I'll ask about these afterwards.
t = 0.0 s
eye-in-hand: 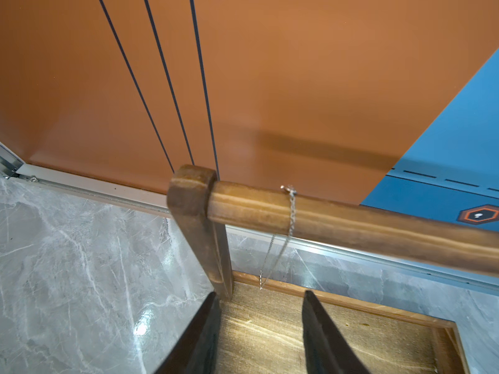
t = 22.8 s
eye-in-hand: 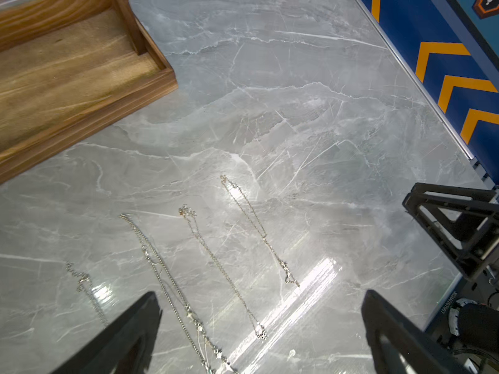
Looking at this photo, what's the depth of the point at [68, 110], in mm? 282 millimetres.
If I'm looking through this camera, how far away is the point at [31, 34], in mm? 283 millimetres.
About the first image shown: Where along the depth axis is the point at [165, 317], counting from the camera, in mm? 278 millimetres.
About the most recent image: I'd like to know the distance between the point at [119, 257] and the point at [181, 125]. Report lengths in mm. 177 millimetres.
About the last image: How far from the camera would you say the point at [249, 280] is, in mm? 284 millimetres.
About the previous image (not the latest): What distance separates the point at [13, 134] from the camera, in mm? 350 millimetres.
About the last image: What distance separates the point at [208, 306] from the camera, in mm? 271 millimetres.
